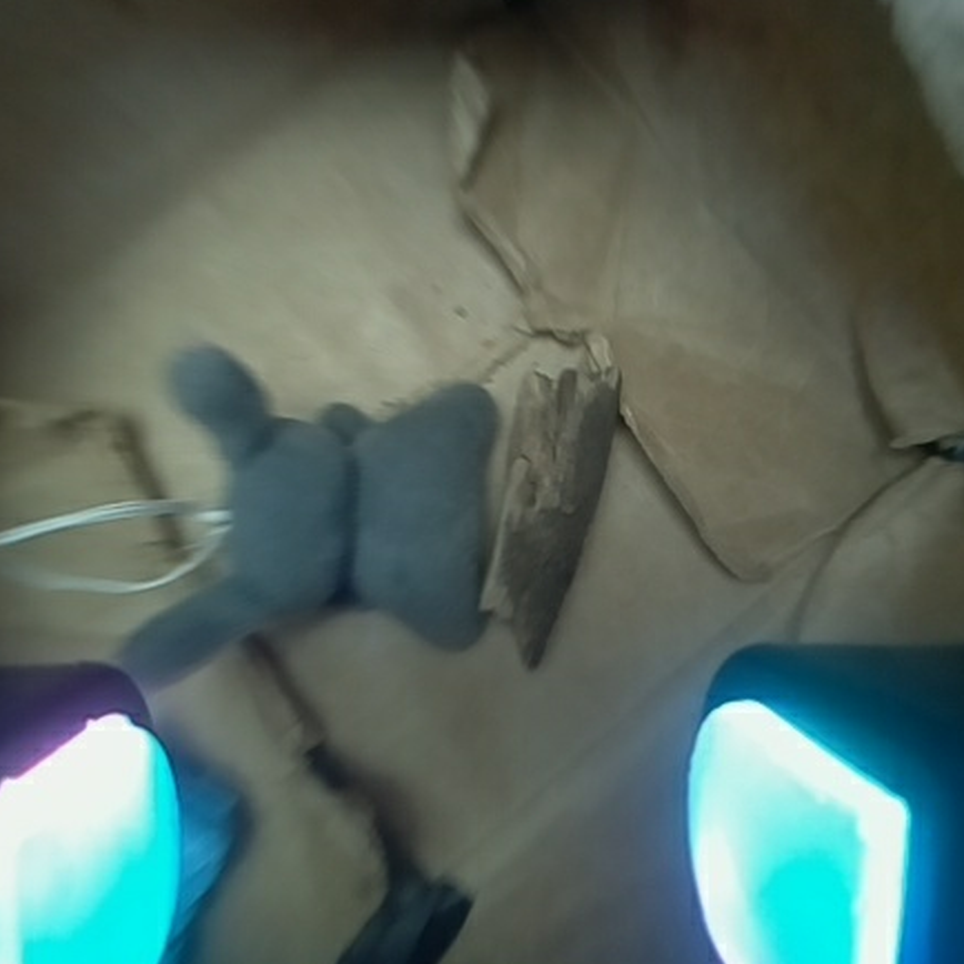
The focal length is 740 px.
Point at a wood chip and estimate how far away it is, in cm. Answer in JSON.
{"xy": [549, 496], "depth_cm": 16.4}
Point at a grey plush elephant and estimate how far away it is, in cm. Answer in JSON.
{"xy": [329, 520], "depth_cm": 14.4}
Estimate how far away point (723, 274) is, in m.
0.179
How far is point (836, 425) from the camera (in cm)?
17.4
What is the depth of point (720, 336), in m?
0.177
